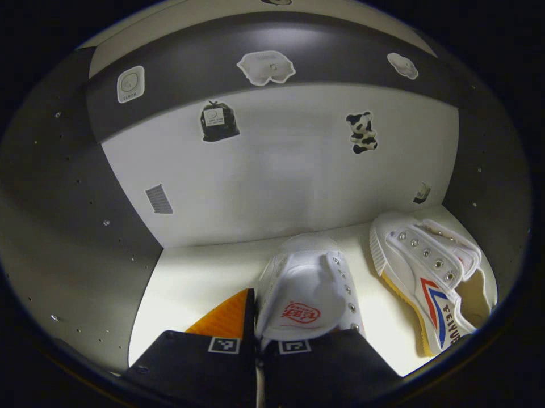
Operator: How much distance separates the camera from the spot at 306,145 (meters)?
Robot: Roughly 0.163 meters from the viewpoint.
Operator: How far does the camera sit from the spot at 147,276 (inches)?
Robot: About 7.2 inches from the camera.
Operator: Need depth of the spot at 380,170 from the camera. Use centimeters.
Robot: Somewhere near 18.1 centimeters.
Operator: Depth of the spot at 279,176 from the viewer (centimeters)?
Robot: 18.3 centimeters.
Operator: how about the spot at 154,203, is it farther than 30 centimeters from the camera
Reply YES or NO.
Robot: NO
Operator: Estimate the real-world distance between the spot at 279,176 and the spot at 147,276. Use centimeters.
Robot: 22.6 centimeters or so.
